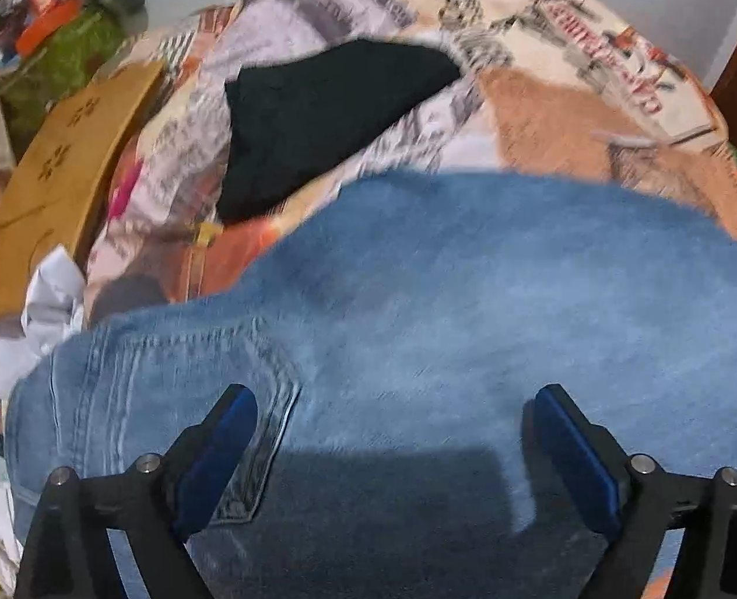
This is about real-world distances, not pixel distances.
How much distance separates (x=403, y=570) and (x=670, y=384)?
0.14m

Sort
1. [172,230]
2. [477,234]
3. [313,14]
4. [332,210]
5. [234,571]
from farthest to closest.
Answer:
[313,14] → [172,230] → [332,210] → [477,234] → [234,571]

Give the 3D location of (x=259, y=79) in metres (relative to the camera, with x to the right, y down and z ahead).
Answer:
(-0.138, -0.265, 0.361)

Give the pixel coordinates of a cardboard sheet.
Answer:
(61, 188)

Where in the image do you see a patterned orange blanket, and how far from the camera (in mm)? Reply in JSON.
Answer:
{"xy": [568, 112], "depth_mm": 243}

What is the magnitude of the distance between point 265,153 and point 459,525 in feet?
1.04

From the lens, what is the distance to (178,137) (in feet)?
1.00

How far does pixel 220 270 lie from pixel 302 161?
11.8 cm

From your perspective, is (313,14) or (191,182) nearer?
(191,182)

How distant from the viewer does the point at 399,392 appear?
132mm

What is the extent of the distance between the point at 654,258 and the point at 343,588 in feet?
0.74

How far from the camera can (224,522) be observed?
0.400 feet

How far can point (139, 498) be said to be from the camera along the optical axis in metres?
0.06

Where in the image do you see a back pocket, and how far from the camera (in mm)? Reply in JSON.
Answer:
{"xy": [265, 439], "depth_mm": 140}

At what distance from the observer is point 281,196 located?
29.8 cm

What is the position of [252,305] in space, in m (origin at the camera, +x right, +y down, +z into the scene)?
(-0.066, 0.004, 0.198)

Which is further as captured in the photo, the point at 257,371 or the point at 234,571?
the point at 257,371

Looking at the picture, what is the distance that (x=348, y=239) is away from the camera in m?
0.18

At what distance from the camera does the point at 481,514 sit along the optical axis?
102 millimetres

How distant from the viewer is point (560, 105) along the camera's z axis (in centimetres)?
24.7

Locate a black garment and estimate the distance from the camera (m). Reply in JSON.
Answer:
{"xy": [323, 107], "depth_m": 0.322}
